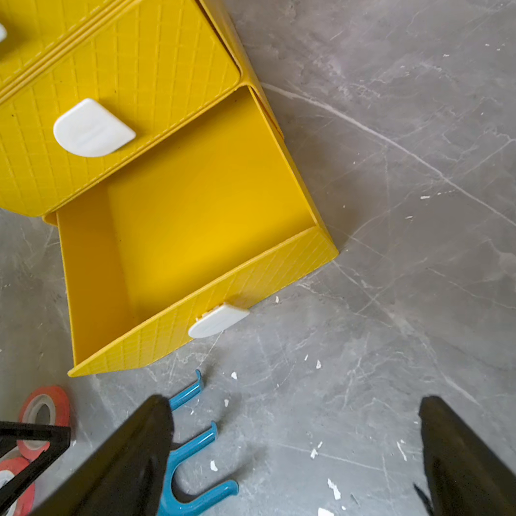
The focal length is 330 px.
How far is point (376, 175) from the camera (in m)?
0.249
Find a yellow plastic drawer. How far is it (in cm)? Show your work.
Location: (153, 65)
Opposite edges: (45, 70), (113, 168)
Apparent size = sqrt((113 - 45)^2 + (168 - 70)^2) = 119 px
Real size: about 7.2 cm
Depth = focal length * real size / apparent size = 330 * 7.2 / 119 = 20.0 cm
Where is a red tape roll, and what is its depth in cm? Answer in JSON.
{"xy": [46, 397], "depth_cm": 28.7}
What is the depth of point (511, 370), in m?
0.187
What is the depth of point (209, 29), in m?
0.183
